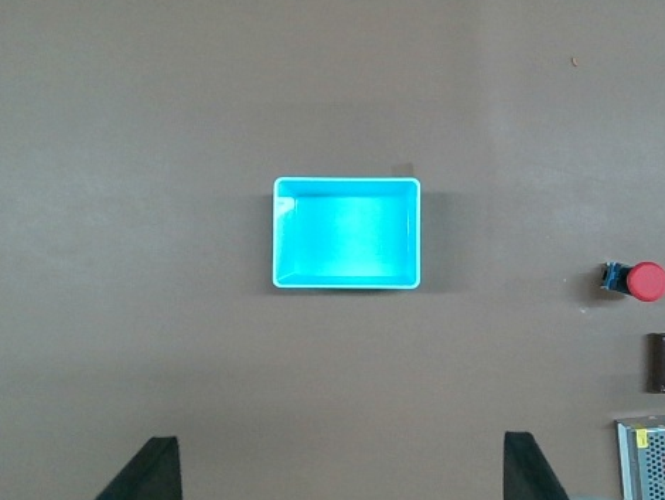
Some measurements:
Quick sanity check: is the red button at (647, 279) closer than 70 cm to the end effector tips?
Yes
